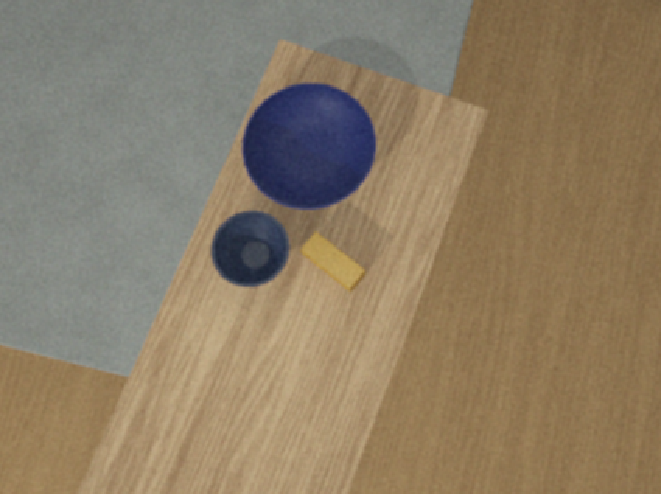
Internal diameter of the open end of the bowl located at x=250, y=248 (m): 0.085 m
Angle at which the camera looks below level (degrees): 76 deg
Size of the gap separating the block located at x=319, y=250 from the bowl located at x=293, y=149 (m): 0.026 m
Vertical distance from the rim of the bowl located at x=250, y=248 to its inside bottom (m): 0.034 m
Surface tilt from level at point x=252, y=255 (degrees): 1 deg
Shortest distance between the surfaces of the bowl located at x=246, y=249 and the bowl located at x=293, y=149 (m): 0.017 m
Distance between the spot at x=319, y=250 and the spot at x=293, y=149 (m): 0.144 m
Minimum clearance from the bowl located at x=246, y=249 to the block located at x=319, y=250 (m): 0.014 m
